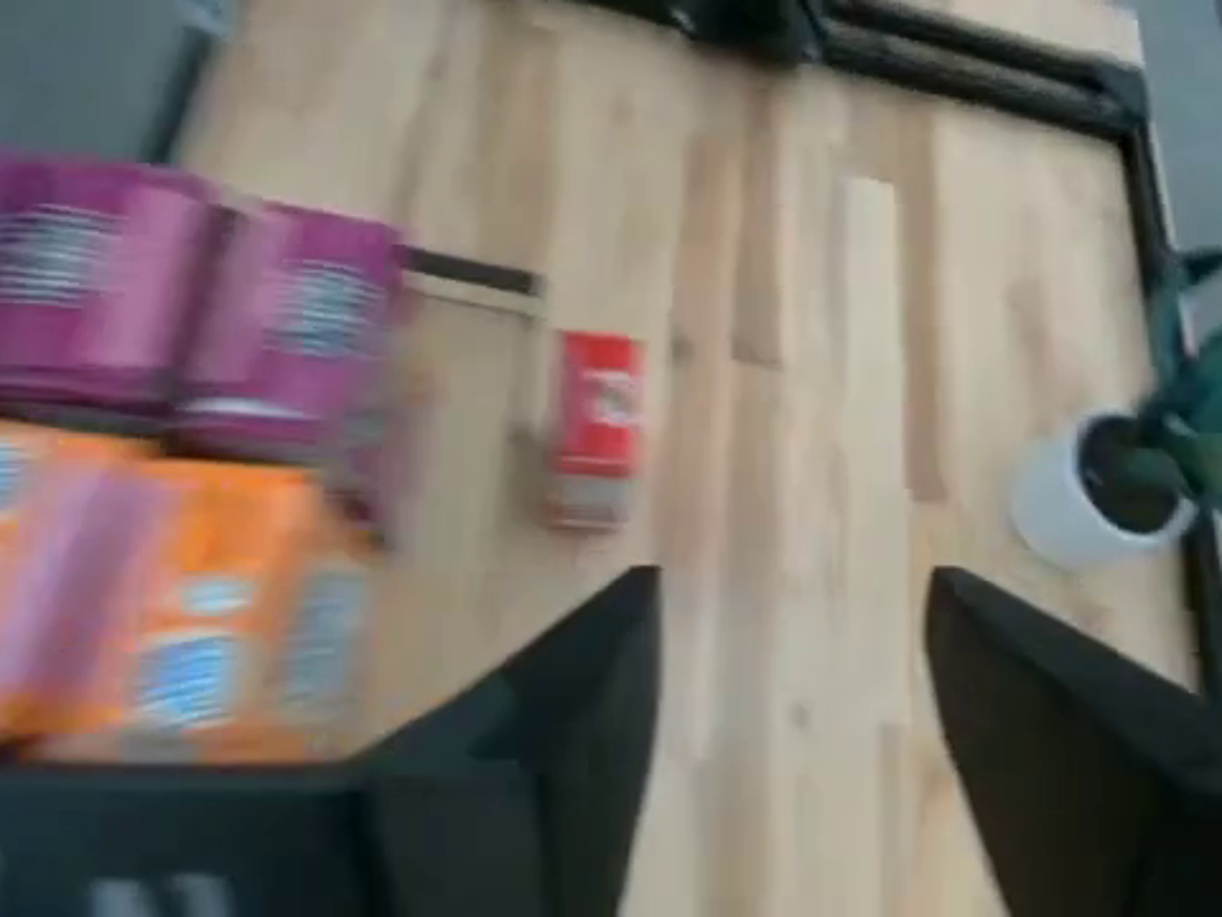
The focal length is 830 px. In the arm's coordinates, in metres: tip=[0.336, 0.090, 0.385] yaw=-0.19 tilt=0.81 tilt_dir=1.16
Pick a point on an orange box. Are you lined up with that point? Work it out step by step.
Orange box: at (6, 546)
Spot straight below the gripper: (575, 779)
Gap right in the image ≈ -0.156 m
Gap up in the image ≈ 0.032 m
Image right, in the arm's axes = (cos(yaw), sin(yaw)) = (cos(-0.19), sin(-0.19)) = (0.982, -0.189)
Image up, in the arm's axes = (-sin(yaw), cos(yaw)) = (0.189, 0.982)
Move = gap right × image right + gap up × image up = -0.156 × (0.982, -0.189) + 0.032 × (0.189, 0.982) = (-0.147, 0.061) m
Goal = tip + move = (0.336, 0.090) + (-0.147, 0.061) = (0.189, 0.151) m
Distance to move = √((-0.147)² + 0.061²) = 0.159 m
Lined up (within 0.02 m)? 0.159 ≥ 0.02, so no
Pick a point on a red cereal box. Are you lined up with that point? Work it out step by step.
Red cereal box: at (599, 378)
Spot straight below the gripper: (575, 779)
Gap right in the image ≈ -0.012 m, after correcting for the viewing angle (in raw pixels, the point is right of the landing spot)
Gap up in the image ≈ 0.177 m
Image right, in the arm's axes = (cos(yaw), sin(yaw)) = (cos(-0.19), sin(-0.19)) = (0.982, -0.189)
Image up, in the arm's axes = (-sin(yaw), cos(yaw)) = (0.189, 0.982)
Move = gap right × image right + gap up × image up = -0.012 × (0.982, -0.189) + 0.177 × (0.189, 0.982) = (0.022, 0.176) m
Goal = tip + move = (0.336, 0.090) + (0.022, 0.176) = (0.358, 0.266) m
Distance to move = √(0.022² + 0.176²) = 0.177 m
Lined up (within 0.02 m)? 0.177 ≥ 0.02, so no
